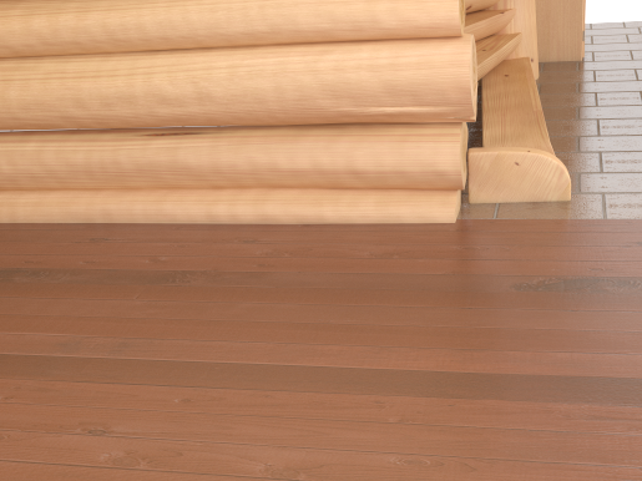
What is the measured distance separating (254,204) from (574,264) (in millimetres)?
1678

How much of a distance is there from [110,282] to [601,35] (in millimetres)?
6673

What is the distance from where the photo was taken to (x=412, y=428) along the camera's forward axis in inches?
140

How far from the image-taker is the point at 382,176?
5.52m

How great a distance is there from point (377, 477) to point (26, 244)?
9.69 feet

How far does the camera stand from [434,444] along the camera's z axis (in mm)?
3442

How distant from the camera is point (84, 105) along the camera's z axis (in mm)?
5710

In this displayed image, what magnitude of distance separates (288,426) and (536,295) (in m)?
1.41

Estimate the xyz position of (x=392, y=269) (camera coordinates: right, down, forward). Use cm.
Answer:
(31, 13, 493)

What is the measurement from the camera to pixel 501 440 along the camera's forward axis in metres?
3.44

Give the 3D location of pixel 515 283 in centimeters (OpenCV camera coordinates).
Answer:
(81, 18, 468)

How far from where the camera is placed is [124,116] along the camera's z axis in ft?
18.7

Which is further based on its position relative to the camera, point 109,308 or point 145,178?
point 145,178

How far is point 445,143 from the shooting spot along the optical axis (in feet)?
17.8

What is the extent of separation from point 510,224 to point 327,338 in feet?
4.97

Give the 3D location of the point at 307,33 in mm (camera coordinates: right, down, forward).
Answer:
(-69, -997, 5381)

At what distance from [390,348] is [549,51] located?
18.7ft

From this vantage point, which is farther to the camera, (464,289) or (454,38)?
(454,38)

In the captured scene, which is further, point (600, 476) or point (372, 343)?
point (372, 343)

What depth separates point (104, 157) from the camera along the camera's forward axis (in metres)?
5.81

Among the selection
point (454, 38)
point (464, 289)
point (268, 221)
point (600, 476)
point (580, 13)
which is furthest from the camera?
point (580, 13)

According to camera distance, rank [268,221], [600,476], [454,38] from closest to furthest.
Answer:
[600,476], [454,38], [268,221]

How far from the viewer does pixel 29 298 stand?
487 cm
